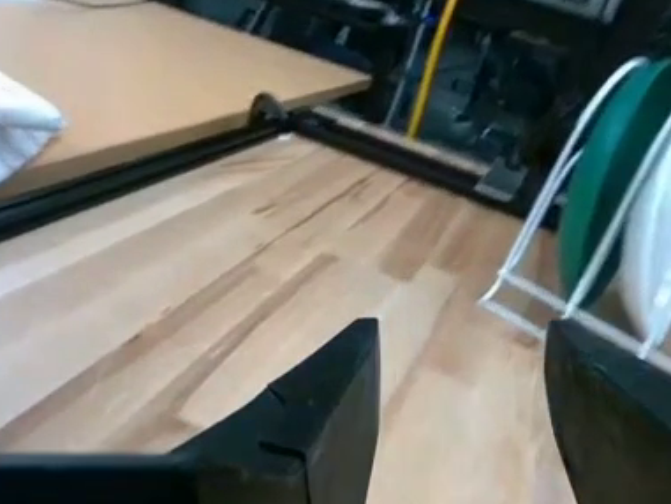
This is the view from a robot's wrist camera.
* **range offset the point at (x=367, y=235) behind the point at (x=162, y=406) (mm):** 259
* **distance from camera to the point at (x=217, y=129) (mm):** 856
* **distance from camera to the point at (x=152, y=113) (mm):** 795
